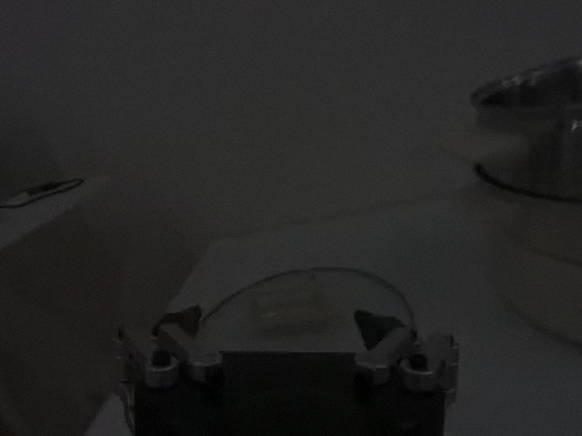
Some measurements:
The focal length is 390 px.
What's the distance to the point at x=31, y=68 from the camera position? 75.5 centimetres.
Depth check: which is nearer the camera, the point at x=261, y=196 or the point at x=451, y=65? The point at x=451, y=65.
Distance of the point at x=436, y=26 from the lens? 64.7 centimetres.
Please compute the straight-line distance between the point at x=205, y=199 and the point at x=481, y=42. 57.4 centimetres.
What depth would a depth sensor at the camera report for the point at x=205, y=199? 82.9 centimetres.
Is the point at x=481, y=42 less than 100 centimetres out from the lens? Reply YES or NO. YES.
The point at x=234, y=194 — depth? 81.5 centimetres.
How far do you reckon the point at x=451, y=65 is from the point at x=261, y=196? 41.1 centimetres.
